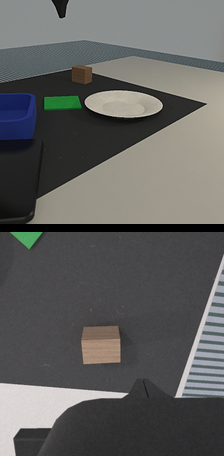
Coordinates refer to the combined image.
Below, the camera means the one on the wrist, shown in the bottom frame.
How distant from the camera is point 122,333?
0.271m

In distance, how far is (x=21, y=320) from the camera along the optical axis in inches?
10.22

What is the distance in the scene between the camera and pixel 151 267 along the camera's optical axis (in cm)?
23.8

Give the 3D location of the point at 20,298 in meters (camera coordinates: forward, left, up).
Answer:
(0.248, 0.099, 0.049)

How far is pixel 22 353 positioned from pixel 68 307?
83 mm

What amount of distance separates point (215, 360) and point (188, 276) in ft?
3.393

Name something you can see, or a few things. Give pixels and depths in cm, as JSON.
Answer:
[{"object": "block", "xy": [101, 345], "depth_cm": 23.6}]

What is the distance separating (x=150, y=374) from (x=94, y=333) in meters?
0.104

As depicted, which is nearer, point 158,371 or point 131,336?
point 131,336

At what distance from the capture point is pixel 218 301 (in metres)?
1.009

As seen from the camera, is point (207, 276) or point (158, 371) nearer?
point (207, 276)

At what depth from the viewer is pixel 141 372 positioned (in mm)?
298

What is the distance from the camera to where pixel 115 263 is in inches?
9.24

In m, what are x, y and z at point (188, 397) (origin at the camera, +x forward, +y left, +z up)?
(1.260, -0.441, -0.305)

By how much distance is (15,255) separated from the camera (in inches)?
9.00

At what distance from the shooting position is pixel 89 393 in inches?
12.23

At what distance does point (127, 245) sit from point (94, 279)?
4.9 centimetres
